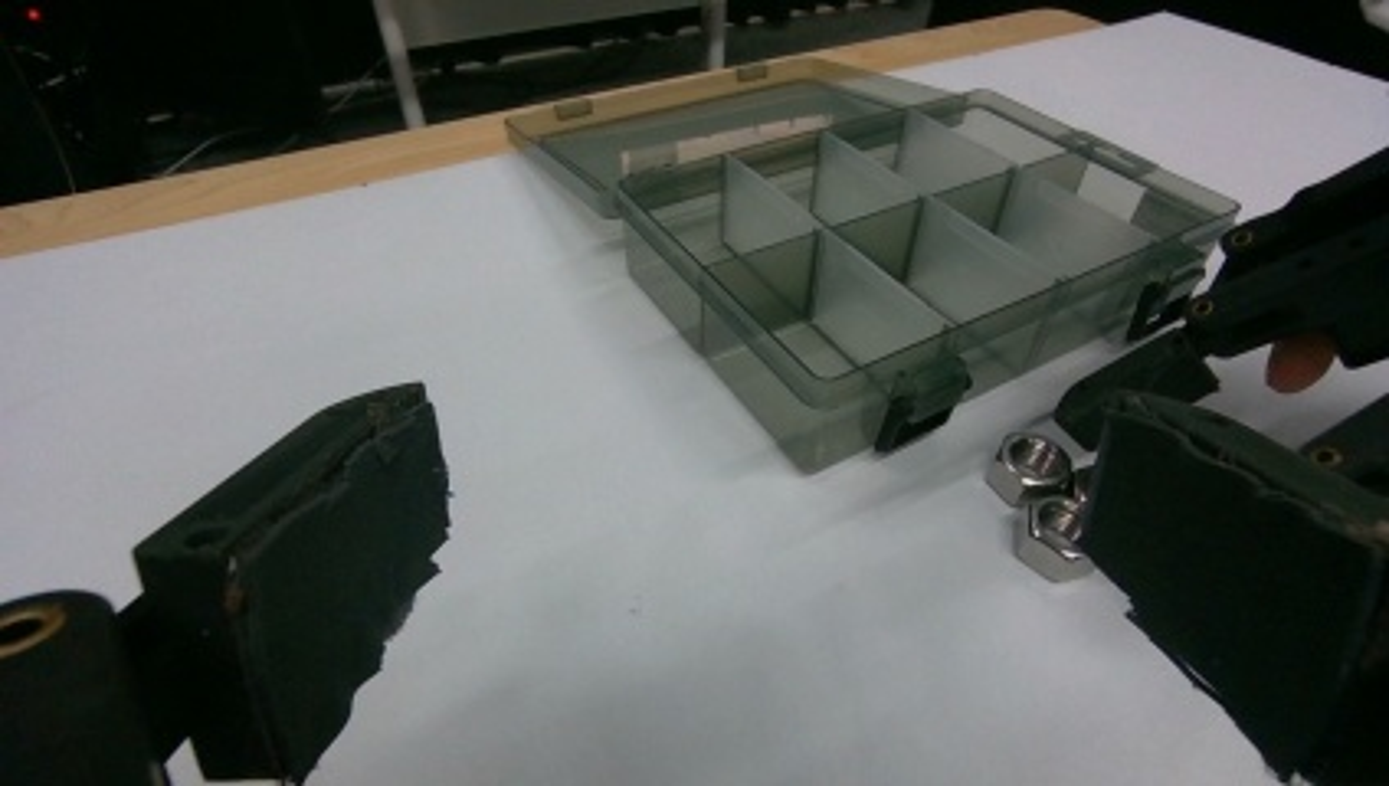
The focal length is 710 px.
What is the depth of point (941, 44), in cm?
53.7
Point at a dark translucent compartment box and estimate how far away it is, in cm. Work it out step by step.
Pixel: (895, 237)
Opposite edges: (649, 295), (1195, 186)
Size in pixels = √((1195 − 649)² + (295 − 186)²) = 557 px
Actual size ≈ 21.0 cm
Depth = focal length × actual size ÷ size in pixels = 710 × 21.0 ÷ 557 = 26.8 cm
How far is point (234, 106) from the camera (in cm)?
153.2
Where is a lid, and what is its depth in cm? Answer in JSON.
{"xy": [601, 139], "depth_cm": 37.7}
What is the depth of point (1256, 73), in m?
0.455
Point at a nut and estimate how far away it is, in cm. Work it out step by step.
Pixel: (1030, 469)
Opposite edges: (1014, 506), (1048, 438)
Size in pixels = √((1048 − 1014)² + (506 − 438)²) = 76 px
Actual size ≈ 2.3 cm
Depth = focal length × actual size ÷ size in pixels = 710 × 2.3 ÷ 76 = 21.5 cm
